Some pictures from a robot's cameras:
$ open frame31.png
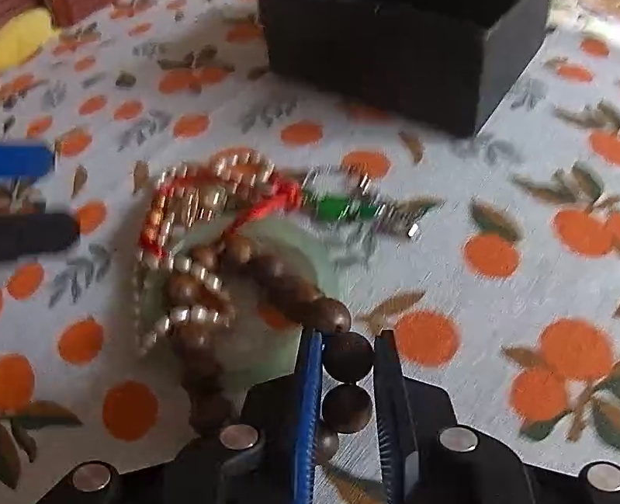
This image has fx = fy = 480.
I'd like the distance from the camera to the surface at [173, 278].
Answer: Looks like 16.4 centimetres.
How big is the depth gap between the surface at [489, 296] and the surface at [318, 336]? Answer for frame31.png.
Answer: Roughly 4.2 centimetres farther from the camera.
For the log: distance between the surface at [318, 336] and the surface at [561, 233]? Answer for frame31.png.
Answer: Around 11.5 centimetres, point to point.
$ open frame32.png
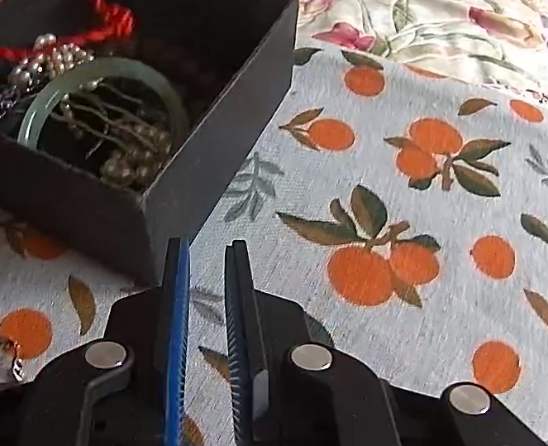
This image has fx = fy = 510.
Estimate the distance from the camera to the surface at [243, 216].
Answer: 20.4 centimetres, roughly.
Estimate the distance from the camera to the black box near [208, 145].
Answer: Around 16.6 centimetres.
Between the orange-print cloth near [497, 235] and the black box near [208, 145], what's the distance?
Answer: Roughly 12.8 centimetres.
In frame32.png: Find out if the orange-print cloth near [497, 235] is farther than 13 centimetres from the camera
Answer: Yes.
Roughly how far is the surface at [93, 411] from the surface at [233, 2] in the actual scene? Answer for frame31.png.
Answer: It comes to 33.2 centimetres.
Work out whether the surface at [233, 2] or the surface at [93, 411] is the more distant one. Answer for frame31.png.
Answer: The surface at [233, 2] sits farther back.
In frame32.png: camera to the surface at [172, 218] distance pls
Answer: Approximately 16.2 centimetres.
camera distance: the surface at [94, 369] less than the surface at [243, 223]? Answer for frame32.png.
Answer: Yes.
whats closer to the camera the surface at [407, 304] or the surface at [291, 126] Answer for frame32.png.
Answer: The surface at [407, 304], by the look of it.
